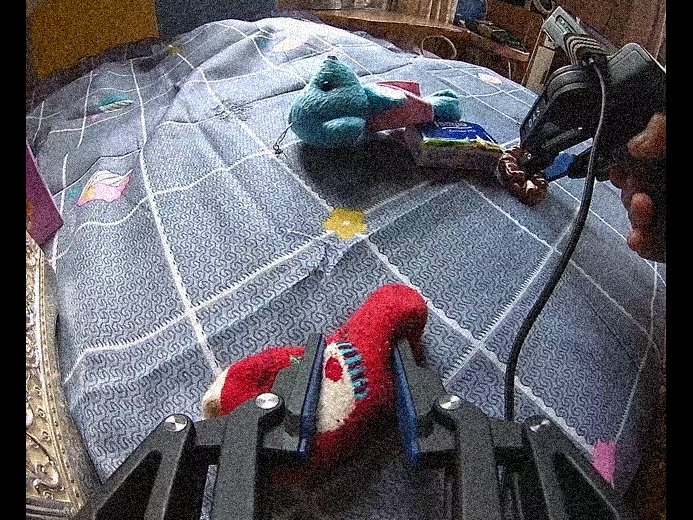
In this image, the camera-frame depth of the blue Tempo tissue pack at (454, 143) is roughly 21.8 centimeters.
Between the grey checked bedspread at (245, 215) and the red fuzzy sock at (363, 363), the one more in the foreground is the red fuzzy sock.
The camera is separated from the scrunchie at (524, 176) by 21.3 centimeters.
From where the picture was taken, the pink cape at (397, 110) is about 22.0 centimeters away.
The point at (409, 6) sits 106.7 centimeters from the camera.
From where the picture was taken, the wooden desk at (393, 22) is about 70.7 centimeters away.
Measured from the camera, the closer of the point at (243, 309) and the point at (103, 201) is the point at (243, 309).
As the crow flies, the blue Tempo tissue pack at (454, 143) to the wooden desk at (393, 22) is 79.8 centimeters.
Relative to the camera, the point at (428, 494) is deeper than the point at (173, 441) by 3.6 centimeters.
